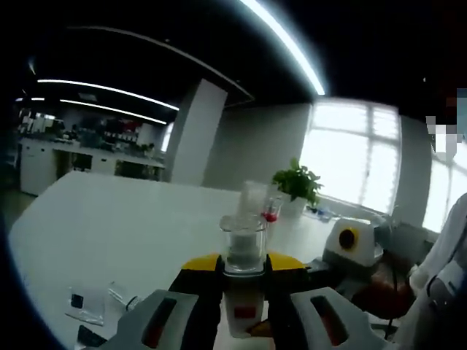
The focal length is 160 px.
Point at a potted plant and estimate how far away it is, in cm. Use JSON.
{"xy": [297, 184], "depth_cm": 96.7}
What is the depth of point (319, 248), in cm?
47.0
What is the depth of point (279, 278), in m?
0.07
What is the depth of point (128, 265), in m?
0.18
